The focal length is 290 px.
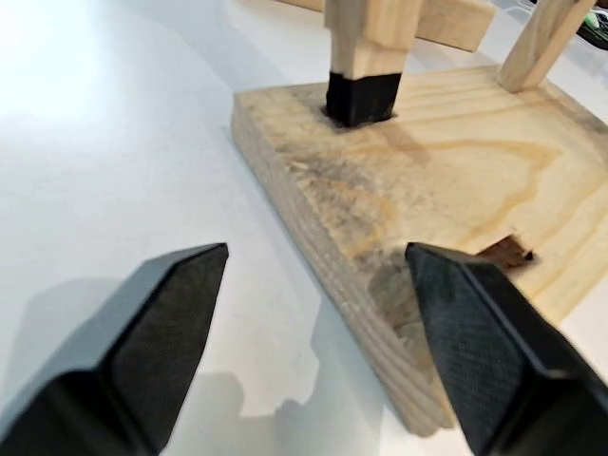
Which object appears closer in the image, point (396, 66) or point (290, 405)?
point (290, 405)

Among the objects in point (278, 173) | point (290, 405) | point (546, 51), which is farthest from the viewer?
point (546, 51)

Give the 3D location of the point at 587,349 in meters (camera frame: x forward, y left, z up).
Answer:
(0.119, -0.116, -0.045)

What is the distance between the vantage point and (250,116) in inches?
4.93

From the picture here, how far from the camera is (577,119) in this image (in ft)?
0.633

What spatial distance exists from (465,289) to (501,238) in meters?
0.063

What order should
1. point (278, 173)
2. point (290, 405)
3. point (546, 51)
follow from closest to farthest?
point (290, 405)
point (278, 173)
point (546, 51)

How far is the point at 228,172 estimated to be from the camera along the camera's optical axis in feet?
0.443

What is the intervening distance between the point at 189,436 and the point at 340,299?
61 millimetres

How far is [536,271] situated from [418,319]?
5.6cm

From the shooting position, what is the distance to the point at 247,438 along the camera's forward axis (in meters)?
0.081

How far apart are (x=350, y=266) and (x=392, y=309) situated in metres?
0.019

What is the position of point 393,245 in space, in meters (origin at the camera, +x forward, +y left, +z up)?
(0.103, -0.030, -0.001)

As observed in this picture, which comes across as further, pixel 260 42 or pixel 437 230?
pixel 260 42

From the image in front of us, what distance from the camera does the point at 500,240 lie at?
0.113 m

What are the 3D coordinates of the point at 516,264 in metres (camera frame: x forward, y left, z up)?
(0.109, -0.078, -0.009)

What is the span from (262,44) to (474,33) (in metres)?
0.204

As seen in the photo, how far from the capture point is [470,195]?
123 mm

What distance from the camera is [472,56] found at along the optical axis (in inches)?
11.06

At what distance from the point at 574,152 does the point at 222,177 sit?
0.651 ft

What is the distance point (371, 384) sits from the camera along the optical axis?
0.098 metres

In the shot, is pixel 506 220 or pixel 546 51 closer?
pixel 506 220

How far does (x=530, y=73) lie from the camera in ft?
0.608
